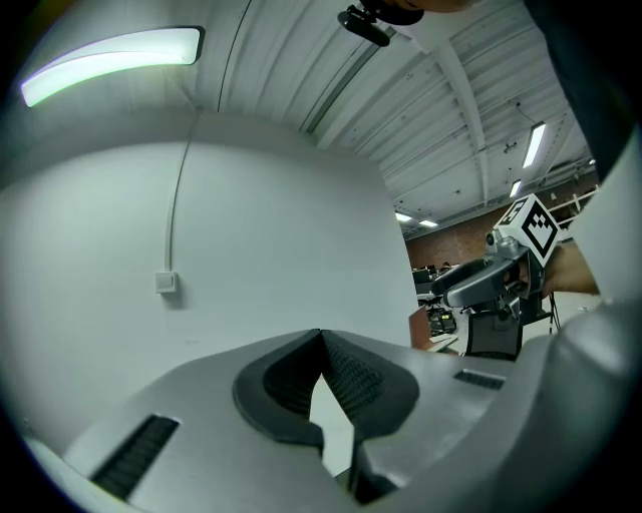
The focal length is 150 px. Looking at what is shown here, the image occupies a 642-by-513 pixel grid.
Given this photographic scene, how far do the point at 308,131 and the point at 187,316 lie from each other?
1.700 meters

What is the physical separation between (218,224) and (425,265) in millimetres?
6068

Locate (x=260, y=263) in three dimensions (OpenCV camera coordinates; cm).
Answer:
(-31.0, 3.6, 72.9)

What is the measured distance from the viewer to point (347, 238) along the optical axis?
3.670 ft

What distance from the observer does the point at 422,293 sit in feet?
10.270

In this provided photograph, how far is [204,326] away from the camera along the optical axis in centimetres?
51.8

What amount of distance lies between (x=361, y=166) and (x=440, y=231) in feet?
16.131

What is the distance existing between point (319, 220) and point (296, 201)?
19.9 cm

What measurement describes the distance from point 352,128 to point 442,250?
17.382ft

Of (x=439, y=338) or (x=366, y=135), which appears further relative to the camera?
(x=366, y=135)

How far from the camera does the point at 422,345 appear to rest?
1.258 meters

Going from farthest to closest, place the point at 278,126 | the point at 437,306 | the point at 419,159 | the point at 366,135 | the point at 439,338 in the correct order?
the point at 437,306, the point at 419,159, the point at 366,135, the point at 439,338, the point at 278,126

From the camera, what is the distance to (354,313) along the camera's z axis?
38.99 inches

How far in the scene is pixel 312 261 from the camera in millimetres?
904

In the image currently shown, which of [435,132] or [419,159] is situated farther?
[419,159]

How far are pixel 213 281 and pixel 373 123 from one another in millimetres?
1911

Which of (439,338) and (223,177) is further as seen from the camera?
(439,338)

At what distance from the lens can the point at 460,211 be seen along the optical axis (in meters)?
4.041

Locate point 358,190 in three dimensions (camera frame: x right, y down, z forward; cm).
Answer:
(35.4, -63.1, 137.6)

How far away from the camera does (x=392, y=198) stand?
9.846 ft

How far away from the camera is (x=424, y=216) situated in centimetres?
422.0

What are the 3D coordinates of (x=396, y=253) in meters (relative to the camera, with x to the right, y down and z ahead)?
(0.785, -0.020, 1.496)

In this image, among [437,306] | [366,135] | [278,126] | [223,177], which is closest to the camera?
[223,177]
